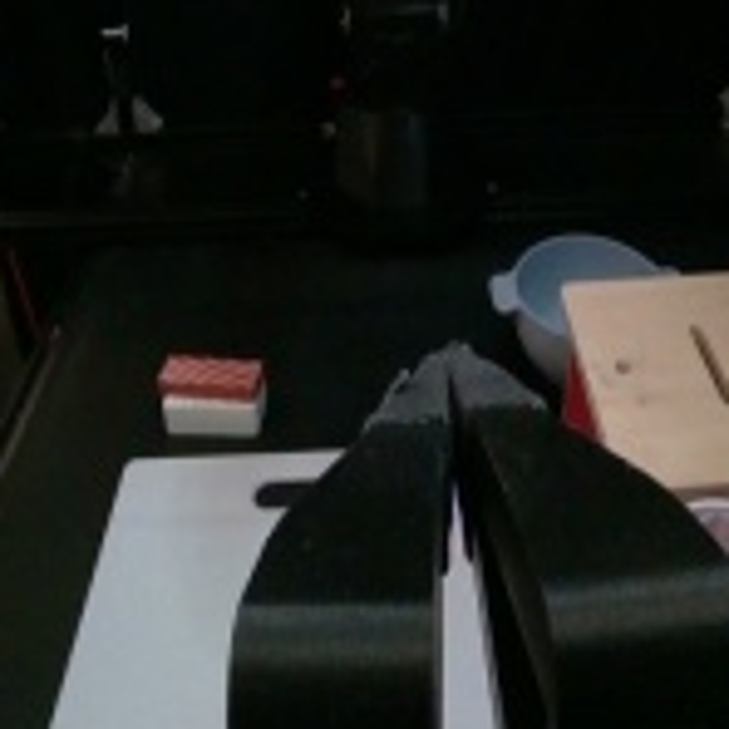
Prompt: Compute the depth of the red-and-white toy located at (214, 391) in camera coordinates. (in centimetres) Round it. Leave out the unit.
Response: 59

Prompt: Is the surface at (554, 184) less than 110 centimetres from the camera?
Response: Yes.

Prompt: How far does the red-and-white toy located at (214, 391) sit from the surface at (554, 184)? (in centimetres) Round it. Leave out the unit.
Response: 44

